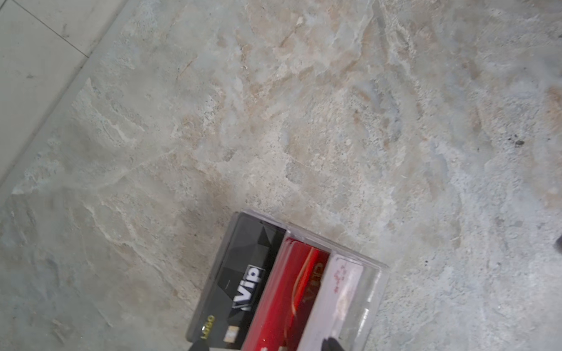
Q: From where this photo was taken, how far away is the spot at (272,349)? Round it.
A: Its depth is about 7 inches.
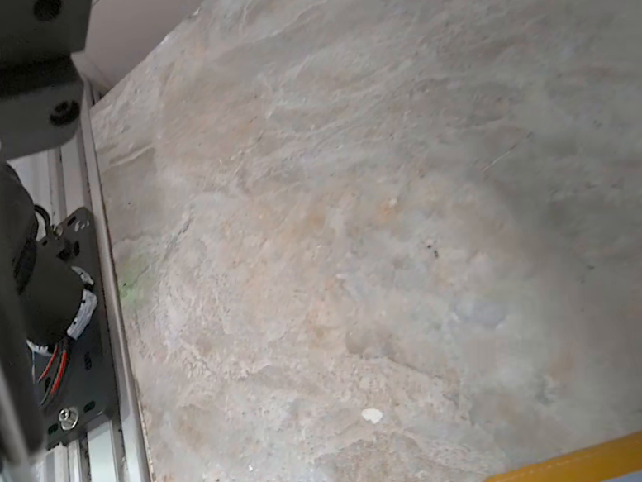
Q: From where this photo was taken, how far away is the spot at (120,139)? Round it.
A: Its depth is about 20 inches.
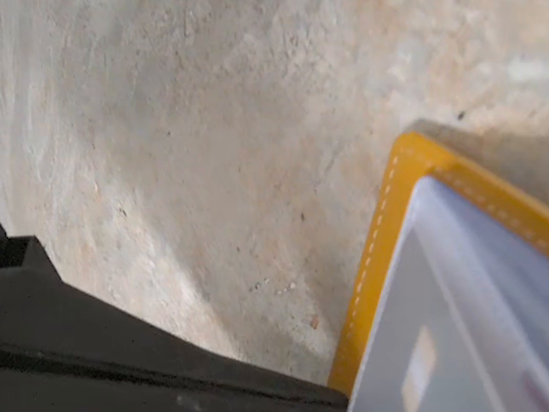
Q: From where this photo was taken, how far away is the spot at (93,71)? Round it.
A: Its depth is about 11 inches.
